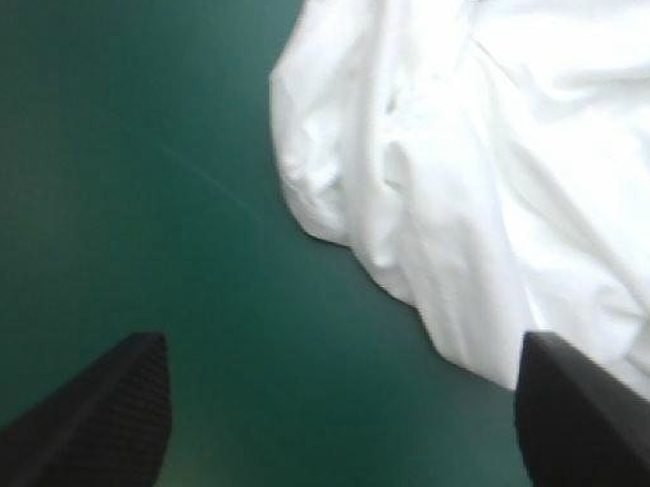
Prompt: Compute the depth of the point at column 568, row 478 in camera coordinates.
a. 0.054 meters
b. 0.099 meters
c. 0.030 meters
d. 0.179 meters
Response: b

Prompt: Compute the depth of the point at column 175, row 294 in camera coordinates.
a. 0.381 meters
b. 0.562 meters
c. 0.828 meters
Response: a

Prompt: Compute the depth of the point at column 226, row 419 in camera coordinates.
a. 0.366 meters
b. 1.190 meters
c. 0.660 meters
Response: a

